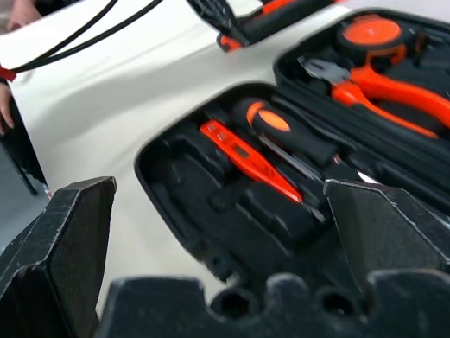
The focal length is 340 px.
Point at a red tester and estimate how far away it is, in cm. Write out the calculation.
Location: (250, 159)
Opposite edges: (243, 172), (260, 154)
Size in pixels = sqrt((260 - 243)^2 + (172 - 154)^2) = 25 px
Real size ≈ 1.8 cm
Depth = focal length * real size / size in pixels = 340 * 1.8 / 25 = 24.5 cm
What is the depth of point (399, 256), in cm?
6.8
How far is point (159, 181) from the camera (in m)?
0.26
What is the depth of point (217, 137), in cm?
26.3
